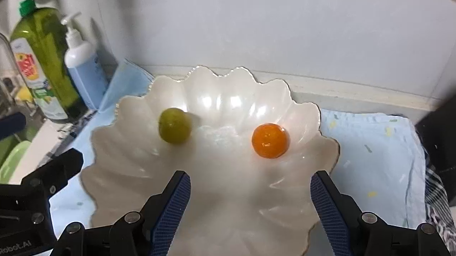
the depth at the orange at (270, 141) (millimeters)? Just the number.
261
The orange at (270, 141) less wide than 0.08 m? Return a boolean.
true
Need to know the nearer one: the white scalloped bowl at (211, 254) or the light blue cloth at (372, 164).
white scalloped bowl
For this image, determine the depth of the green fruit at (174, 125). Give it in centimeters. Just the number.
26.4
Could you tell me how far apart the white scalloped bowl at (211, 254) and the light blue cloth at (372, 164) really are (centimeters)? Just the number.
23.6
